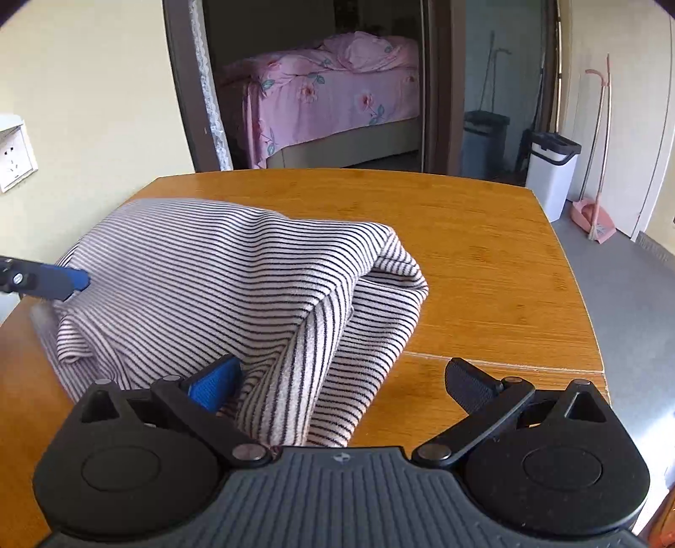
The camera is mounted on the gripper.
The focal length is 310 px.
Which is further off, the spot at (149, 244) or the spot at (413, 130)?
=> the spot at (413, 130)
Ranking the spot at (522, 63) and the spot at (99, 311) by distance from the camera, which comes out farther?
=> the spot at (522, 63)
Is the spot at (461, 307) less than 40 centimeters from the camera? Return a boolean.
=> true
please estimate depth for the spot at (282, 200)
=> 34.3 centimeters
Between the spot at (149, 244) and the spot at (99, 311), how far is it?
=> 7.0 centimeters
